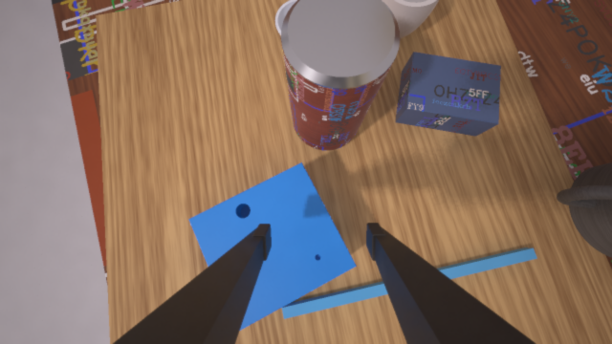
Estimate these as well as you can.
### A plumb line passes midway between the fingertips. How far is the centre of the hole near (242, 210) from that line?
5.7 cm

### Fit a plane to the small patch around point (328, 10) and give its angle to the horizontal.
0°

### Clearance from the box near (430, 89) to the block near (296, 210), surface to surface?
10.6 cm

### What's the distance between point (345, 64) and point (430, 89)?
13.2 cm

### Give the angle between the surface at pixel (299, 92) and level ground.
90°

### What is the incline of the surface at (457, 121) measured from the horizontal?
89°

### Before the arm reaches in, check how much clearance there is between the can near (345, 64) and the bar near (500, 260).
12.5 cm

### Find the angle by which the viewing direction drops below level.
78°

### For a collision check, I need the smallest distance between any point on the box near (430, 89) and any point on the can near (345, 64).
3.6 cm

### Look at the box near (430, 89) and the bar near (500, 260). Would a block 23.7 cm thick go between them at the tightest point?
nope

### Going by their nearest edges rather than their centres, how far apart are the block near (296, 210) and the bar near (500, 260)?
0.9 cm

